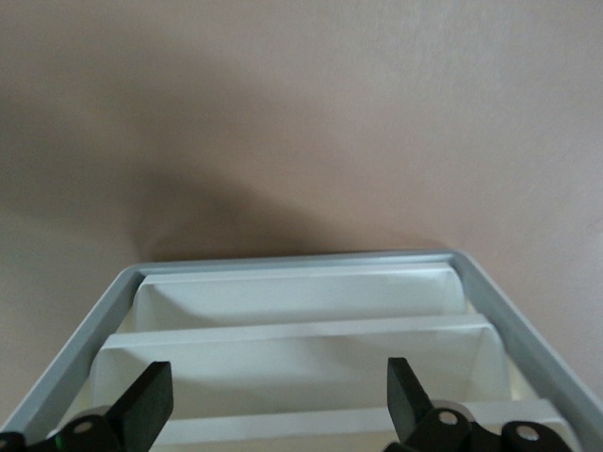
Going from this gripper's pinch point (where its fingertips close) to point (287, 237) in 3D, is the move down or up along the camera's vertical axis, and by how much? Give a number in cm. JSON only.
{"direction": "up", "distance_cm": 5.6}

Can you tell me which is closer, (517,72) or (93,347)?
(93,347)

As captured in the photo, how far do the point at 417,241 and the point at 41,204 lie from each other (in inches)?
12.07

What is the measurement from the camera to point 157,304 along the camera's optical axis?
0.967 feet

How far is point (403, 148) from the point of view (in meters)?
0.272

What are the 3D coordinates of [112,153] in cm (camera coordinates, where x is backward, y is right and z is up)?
(-27.0, -14.3, 5.7)

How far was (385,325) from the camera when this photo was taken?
0.233m

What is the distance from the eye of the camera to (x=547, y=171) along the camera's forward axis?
0.925ft

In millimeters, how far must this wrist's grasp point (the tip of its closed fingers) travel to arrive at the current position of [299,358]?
78

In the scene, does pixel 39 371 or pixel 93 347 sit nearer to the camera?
pixel 93 347

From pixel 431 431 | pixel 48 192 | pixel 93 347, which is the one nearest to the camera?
pixel 431 431

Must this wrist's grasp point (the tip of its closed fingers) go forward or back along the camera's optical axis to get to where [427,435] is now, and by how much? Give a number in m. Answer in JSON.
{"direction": "back", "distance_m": 0.068}

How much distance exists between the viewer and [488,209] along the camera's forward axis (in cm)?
29.6

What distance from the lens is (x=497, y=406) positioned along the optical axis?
0.597 ft

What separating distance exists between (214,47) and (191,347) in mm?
195

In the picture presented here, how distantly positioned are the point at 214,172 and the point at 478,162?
0.202m

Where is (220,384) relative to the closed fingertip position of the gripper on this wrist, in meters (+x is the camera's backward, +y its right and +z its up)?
(-0.079, -0.046, -0.041)

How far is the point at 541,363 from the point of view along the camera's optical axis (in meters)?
0.194

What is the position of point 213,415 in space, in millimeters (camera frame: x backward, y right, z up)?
(-257, -64, -131)

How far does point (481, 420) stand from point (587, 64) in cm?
24.2

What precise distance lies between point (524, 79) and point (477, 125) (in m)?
0.041

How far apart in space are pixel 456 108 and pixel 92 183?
278 mm

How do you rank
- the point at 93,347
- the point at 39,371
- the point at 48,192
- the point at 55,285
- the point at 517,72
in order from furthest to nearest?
the point at 39,371 > the point at 55,285 > the point at 48,192 > the point at 517,72 > the point at 93,347

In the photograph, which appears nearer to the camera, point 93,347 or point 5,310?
point 93,347

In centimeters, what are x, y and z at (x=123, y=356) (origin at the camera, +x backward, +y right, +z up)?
(-22.8, -11.3, -7.9)

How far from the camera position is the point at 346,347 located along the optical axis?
0.773ft

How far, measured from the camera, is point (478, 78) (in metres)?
0.250
